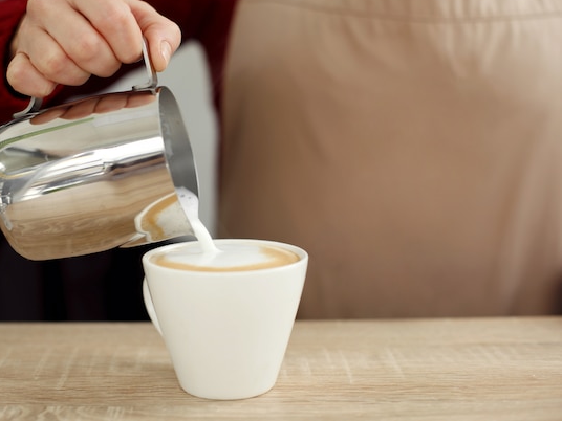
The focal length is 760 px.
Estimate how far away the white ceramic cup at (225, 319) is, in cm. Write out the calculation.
Edge pixels: (143, 295), (301, 295)
True size: about 12.0 cm
Apparent size = 301 - 143 = 158 px
Depth = focal length * true size / apparent size = 760 * 12.0 / 158 = 57.7 cm
